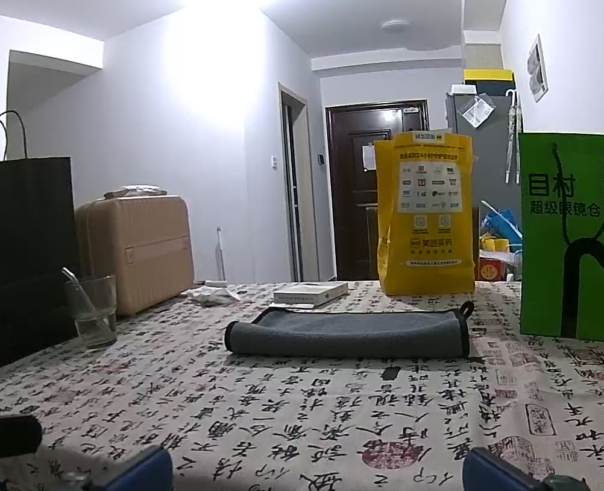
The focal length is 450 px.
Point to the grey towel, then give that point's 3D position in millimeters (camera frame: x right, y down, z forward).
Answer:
(346, 333), at (51, 100, 503)

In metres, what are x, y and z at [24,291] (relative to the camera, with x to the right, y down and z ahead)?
(-0.449, 0.050, 0.625)

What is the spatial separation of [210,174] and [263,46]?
50.89 inches

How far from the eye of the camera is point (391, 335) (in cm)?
48.5

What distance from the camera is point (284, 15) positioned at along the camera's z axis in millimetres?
3734

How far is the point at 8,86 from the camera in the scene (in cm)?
333.8

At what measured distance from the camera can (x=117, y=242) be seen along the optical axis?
0.784 m

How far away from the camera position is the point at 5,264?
59.8 centimetres

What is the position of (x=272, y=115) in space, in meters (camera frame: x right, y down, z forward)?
(-0.254, -1.134, 3.774)

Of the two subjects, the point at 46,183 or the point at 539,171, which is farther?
the point at 46,183

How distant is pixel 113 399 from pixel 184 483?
0.189 meters

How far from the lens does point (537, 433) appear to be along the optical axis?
0.283 meters

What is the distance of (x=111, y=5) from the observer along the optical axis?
297.5 cm

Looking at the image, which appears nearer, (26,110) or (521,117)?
(521,117)

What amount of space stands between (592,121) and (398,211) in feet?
4.080

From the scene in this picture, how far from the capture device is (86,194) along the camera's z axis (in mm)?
3658

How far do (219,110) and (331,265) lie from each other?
250.7 cm
